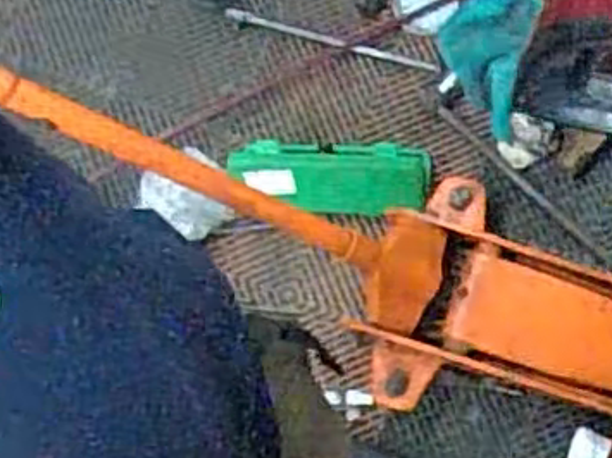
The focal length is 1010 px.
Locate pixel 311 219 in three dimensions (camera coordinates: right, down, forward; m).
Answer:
(0.008, -0.012, 1.322)

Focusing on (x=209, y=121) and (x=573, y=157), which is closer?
(x=573, y=157)

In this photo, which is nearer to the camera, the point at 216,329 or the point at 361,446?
the point at 216,329

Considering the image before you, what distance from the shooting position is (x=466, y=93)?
5.143 ft

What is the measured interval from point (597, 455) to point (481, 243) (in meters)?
0.34

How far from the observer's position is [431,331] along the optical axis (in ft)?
4.57

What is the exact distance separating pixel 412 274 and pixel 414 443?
260 mm

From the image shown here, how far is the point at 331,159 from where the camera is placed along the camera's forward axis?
1.50m

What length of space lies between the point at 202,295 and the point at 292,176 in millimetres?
879

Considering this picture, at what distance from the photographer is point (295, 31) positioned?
167.1 centimetres

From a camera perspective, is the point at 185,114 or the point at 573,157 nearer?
the point at 573,157

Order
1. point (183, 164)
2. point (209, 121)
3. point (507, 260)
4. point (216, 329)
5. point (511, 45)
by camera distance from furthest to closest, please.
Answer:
point (209, 121), point (511, 45), point (507, 260), point (183, 164), point (216, 329)

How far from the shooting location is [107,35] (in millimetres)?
1703

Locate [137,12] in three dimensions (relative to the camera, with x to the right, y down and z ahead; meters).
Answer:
(-0.268, -0.352, 1.713)

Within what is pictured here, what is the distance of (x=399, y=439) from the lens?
58.61 inches

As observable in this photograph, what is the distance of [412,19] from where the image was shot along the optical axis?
5.324 ft

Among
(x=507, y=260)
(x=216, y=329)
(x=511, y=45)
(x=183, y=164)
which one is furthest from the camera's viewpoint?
(x=511, y=45)

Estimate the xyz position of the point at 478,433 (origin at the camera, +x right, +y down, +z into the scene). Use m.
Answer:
(0.246, 0.294, 1.458)

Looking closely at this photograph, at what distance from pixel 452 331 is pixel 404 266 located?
111 millimetres

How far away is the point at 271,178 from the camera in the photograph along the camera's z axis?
1.50 metres

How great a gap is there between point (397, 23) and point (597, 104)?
1260mm

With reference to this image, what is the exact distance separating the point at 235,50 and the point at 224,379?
111.8cm

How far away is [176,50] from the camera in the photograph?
1.70 metres
